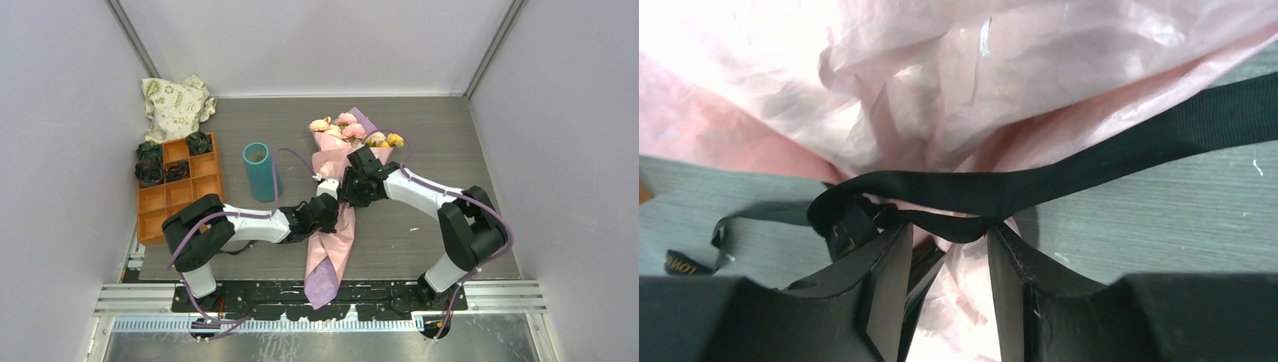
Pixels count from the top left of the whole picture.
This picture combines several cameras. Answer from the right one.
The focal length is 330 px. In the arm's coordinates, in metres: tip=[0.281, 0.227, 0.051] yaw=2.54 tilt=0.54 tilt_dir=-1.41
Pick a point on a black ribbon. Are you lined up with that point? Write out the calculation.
Black ribbon: pixel (1091, 169)
Where the gripper would land: (948, 224)
Offset right in the picture ≈ 0.056 m
Offset up in the picture ≈ 0.021 m
Picture right, in the arm's axes = (cos(yaw), sin(yaw)) = (cos(2.54), sin(2.54)) = (-0.824, 0.566)
Picture up, in the arm's axes = (-sin(yaw), cos(yaw)) = (-0.566, -0.824)
Move = offset right * picture right + offset up * picture up = 0.056 * (-0.824, 0.566) + 0.021 * (-0.566, -0.824) = (-0.058, 0.014) m
Target = tip + move = (0.281, 0.227) + (-0.058, 0.014) = (0.223, 0.241) m
Length of the move = sqrt((-0.058)^2 + 0.014^2) = 0.060 m
Lined up (within 0.02 m)? 0.060 >= 0.02, so no
